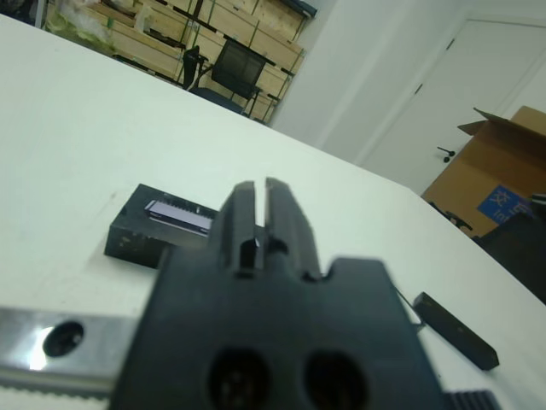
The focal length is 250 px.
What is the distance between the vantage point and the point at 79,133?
25.3 cm

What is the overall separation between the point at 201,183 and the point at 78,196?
121 mm

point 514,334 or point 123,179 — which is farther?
point 514,334

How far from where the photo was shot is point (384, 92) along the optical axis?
105.91 inches

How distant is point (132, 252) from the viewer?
0.156m

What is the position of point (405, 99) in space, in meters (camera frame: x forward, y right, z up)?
(2.746, 1.614, 1.166)

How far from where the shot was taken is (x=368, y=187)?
0.644 meters

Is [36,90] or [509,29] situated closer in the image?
[36,90]

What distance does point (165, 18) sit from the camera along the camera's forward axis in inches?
90.16

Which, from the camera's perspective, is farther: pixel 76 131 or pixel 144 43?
pixel 144 43

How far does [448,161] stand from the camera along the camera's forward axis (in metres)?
2.088

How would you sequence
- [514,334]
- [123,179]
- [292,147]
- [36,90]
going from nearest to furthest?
[123,179], [36,90], [514,334], [292,147]

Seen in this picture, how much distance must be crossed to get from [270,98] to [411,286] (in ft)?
8.891

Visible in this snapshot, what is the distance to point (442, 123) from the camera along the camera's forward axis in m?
2.252

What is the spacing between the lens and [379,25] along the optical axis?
236.8cm

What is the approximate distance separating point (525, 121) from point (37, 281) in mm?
2494

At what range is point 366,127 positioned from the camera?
2874 millimetres

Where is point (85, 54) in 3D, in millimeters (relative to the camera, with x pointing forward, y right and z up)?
(478, -331, 292)

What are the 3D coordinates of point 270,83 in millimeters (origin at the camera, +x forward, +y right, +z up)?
(2622, 125, 1279)

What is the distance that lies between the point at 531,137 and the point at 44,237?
234.4 cm

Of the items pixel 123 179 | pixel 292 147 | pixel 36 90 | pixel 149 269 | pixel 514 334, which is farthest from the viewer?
pixel 292 147

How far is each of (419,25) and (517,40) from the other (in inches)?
33.40

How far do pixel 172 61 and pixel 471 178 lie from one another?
265.0cm
